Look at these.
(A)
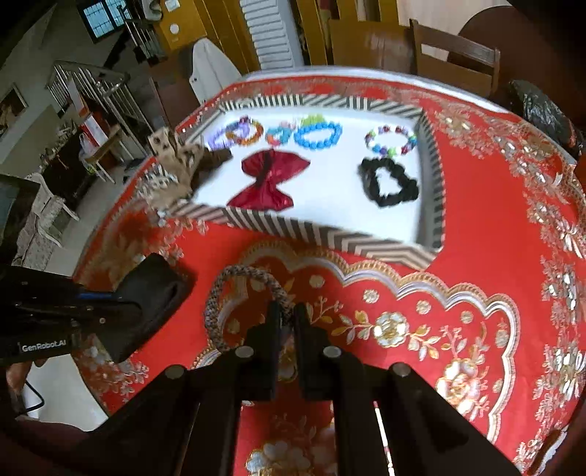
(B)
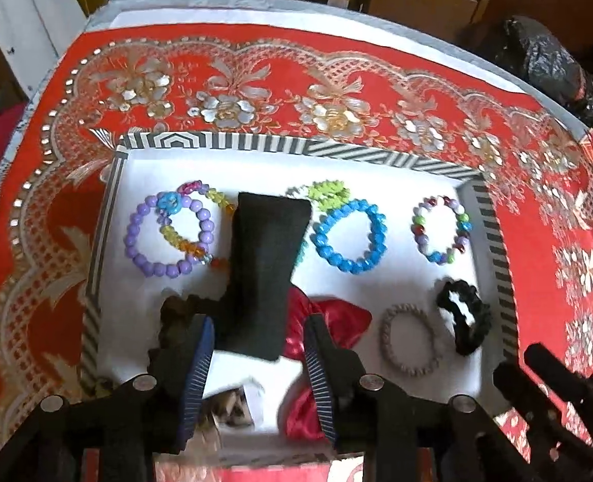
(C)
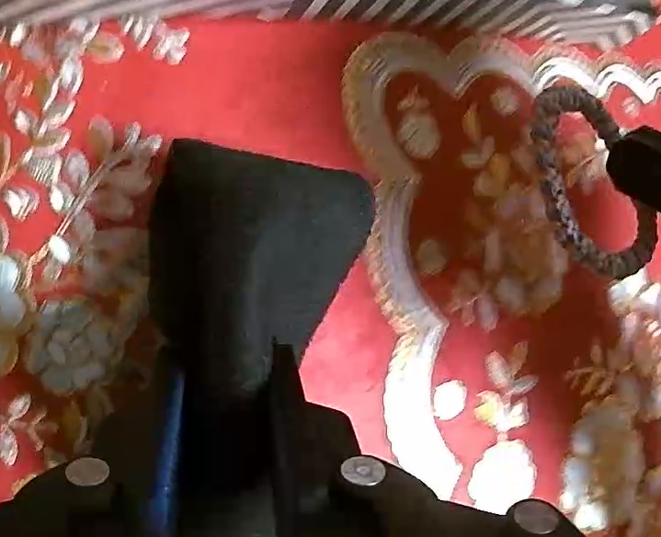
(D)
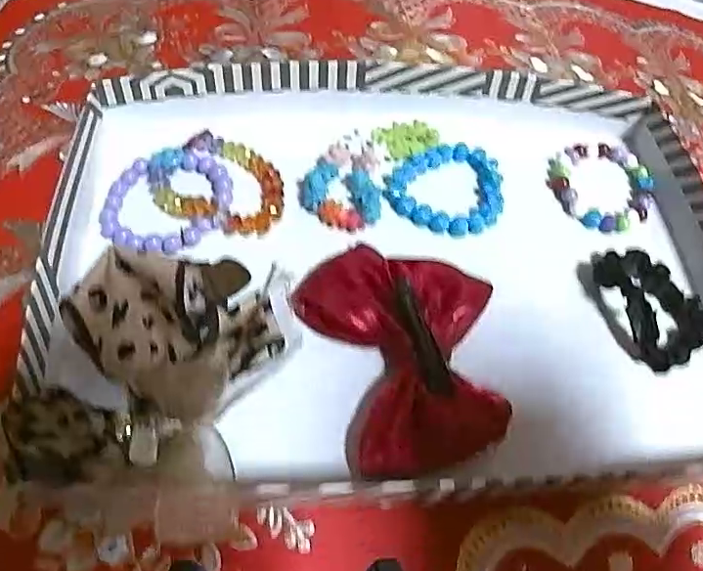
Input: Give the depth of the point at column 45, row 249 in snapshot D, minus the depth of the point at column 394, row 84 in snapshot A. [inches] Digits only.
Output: -4.1
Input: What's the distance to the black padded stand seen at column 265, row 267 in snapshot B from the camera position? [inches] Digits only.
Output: 7.4
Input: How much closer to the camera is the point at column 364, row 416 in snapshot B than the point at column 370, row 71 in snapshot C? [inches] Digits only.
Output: 4.8
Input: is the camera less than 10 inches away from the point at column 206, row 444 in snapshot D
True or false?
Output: True
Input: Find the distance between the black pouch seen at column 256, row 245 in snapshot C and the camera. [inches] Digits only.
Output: 4.9
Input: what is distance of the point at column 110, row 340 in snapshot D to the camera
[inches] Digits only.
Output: 6.7
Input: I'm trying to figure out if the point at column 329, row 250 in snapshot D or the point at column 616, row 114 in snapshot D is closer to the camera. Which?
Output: point at column 329, row 250 in snapshot D
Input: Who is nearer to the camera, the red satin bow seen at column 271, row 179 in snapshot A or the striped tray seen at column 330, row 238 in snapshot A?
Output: striped tray
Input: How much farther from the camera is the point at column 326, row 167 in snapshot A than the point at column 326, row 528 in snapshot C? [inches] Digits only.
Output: 6.2
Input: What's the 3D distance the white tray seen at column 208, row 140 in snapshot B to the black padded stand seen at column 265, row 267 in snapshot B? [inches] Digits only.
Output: 4.4
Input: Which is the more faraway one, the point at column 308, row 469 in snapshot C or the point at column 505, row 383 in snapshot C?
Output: point at column 505, row 383 in snapshot C
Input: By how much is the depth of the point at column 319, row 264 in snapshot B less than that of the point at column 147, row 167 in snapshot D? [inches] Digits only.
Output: 2.5
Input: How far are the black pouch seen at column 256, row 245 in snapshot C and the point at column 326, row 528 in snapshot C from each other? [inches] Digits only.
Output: 2.6
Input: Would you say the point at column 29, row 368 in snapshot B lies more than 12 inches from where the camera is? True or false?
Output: False
